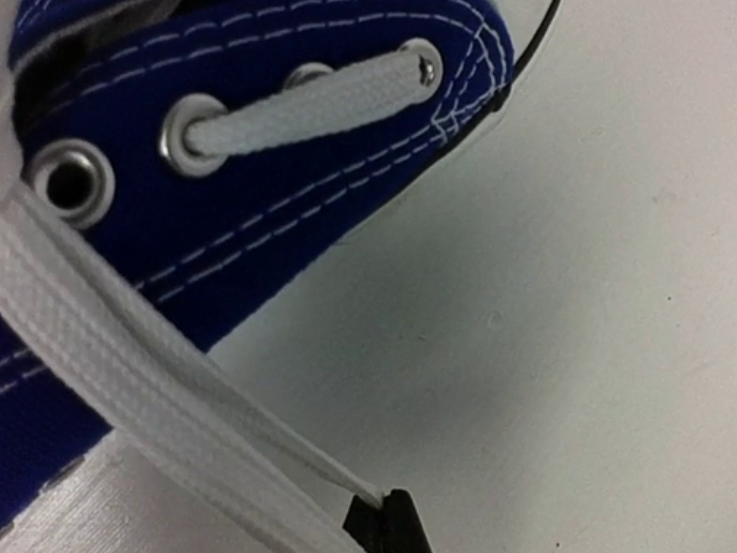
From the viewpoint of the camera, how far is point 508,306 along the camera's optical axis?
0.125 metres

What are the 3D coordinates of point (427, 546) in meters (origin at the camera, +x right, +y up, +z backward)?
(0.009, -0.044, -0.074)

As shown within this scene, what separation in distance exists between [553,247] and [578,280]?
13mm

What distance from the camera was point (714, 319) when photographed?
0.519 feet

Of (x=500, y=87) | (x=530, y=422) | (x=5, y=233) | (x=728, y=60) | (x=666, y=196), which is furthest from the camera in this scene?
(x=728, y=60)

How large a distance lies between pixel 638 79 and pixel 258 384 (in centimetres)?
15.2

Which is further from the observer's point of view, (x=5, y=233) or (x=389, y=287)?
(x=389, y=287)

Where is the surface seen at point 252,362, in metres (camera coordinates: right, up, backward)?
(-0.024, -0.018, -0.103)

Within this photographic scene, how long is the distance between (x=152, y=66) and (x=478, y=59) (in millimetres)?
51

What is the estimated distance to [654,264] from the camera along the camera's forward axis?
0.145 meters

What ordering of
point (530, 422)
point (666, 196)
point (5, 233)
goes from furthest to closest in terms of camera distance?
point (666, 196), point (530, 422), point (5, 233)

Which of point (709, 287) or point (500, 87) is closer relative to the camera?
point (500, 87)

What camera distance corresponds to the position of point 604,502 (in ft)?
0.452

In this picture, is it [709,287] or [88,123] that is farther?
[709,287]

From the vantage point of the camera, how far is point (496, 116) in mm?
125

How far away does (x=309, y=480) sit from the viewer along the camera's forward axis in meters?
0.106

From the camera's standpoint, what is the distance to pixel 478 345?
0.122 metres

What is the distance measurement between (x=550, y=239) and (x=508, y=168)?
0.074 feet

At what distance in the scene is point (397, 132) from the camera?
0.231 ft

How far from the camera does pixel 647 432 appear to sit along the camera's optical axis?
0.473 ft

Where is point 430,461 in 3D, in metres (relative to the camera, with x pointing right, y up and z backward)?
(0.015, -0.045, -0.117)

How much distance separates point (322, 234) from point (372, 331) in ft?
0.155

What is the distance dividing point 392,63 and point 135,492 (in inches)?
3.80
